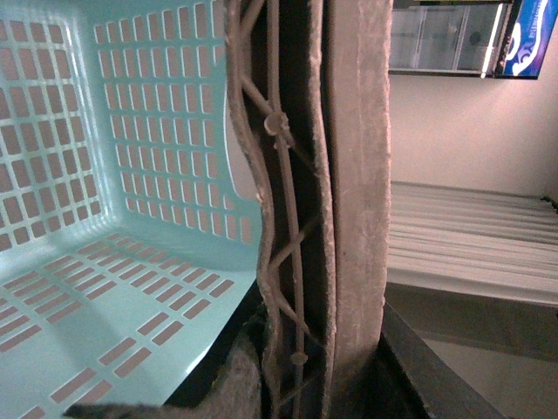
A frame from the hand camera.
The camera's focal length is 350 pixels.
Estimate how far pixel <304, 244> lies from pixel <348, 39> in the physical scene.
Answer: around 4 cm
how far pixel <32, 92> from pixel <57, 164>
Answer: around 6 cm
What's the depth to pixel <304, 244>?
Answer: around 8 cm
Does pixel <32, 92> or pixel <356, 236> sit farther from the camera?
Answer: pixel <32, 92>
camera to pixel <153, 210> longer than camera to pixel <348, 39>? (yes/no)
Answer: yes
Who is nearer to the camera, pixel <57, 164> or pixel <380, 299>?
Answer: pixel <380, 299>
how far is pixel <153, 210> from pixel <356, 236> in real life
Answer: around 32 cm
